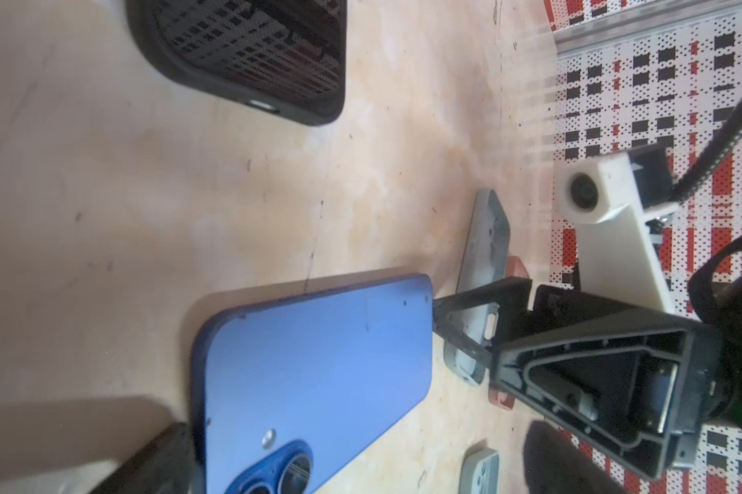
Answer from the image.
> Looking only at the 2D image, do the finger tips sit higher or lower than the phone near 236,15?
lower
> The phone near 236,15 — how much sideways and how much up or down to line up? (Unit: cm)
left by 3.3, then up by 9.9
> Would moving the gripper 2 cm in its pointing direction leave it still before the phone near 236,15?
yep
